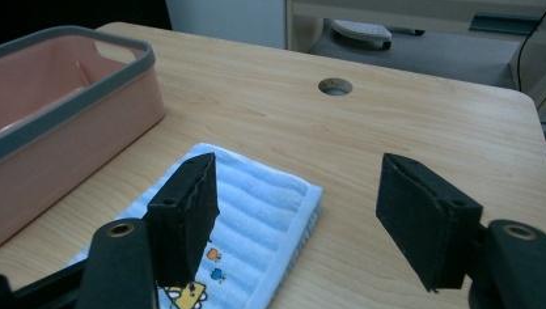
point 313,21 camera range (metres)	1.70
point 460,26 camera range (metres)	1.15
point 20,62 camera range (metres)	0.36
